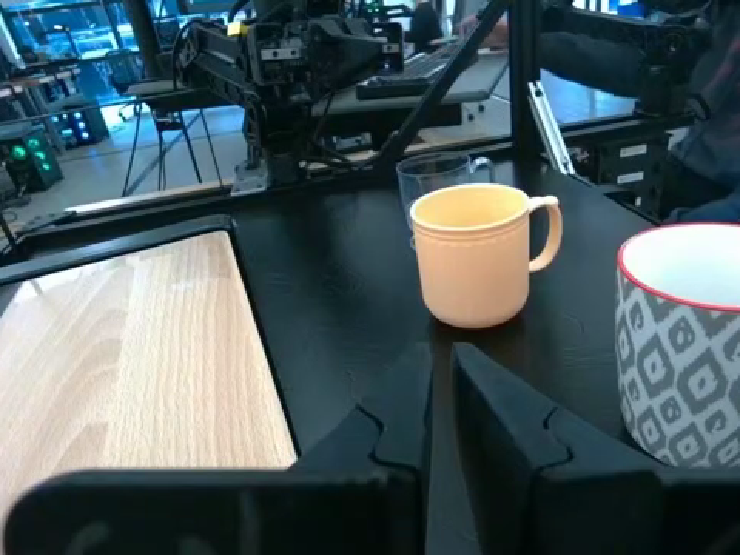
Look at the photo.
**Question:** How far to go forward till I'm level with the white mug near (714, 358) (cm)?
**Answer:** 9.1 cm.

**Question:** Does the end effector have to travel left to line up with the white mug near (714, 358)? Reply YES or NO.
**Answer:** NO.

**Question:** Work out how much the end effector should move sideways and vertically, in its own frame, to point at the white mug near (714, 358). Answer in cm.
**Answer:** Right: 12.6 cm, then down: 4.7 cm.

